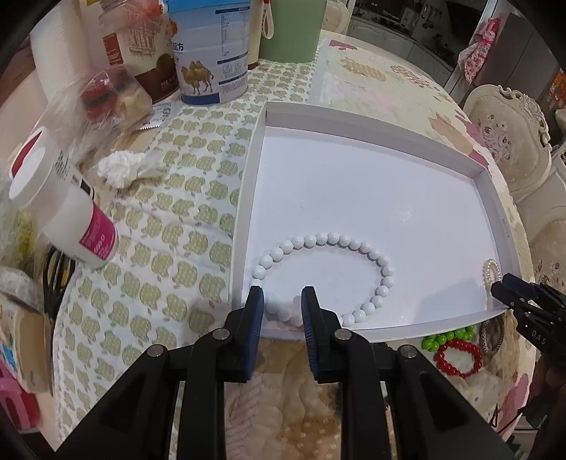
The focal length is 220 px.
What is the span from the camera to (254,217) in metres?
0.171

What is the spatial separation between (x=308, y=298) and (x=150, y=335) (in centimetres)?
11.9

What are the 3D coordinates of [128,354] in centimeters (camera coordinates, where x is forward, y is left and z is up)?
(11.5, 11.7, -8.8)

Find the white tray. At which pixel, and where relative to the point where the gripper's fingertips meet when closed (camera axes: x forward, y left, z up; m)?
[354,120], offset (0.070, -0.076, 0.160)

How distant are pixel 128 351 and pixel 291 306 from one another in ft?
0.432

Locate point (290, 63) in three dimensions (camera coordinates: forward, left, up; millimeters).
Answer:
(312, -15, 327)

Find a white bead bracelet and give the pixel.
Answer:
(329,241)

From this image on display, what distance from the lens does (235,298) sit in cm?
13.0

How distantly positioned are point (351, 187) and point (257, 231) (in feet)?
0.322

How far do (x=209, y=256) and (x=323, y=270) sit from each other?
85mm

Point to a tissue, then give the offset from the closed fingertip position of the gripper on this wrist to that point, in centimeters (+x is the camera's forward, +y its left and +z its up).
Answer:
(120, 166), offset (2.0, 14.8, 9.9)

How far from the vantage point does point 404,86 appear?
0.352 metres

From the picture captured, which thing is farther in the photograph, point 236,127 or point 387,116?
point 387,116

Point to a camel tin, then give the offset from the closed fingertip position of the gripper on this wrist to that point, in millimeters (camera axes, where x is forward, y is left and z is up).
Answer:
[209, 64], offset (50, 85, 234)

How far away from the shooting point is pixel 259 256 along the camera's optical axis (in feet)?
0.519

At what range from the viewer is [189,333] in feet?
0.433

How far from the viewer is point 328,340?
7.7 centimetres

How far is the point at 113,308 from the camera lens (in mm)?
126

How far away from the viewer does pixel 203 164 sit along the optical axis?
0.190m

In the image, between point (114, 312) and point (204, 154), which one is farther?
point (204, 154)

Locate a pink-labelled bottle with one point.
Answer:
(71, 226)

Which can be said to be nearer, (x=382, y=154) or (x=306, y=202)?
(x=306, y=202)
